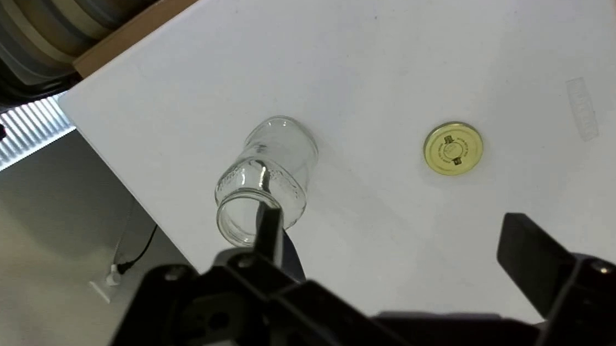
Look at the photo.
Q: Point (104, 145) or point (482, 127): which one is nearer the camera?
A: Point (482, 127).
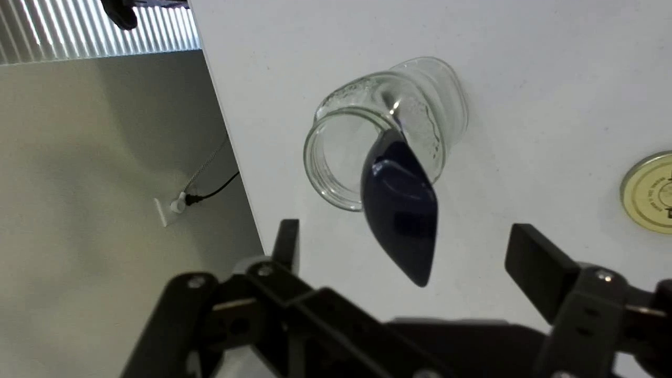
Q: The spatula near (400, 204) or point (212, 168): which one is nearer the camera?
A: The spatula near (400, 204).
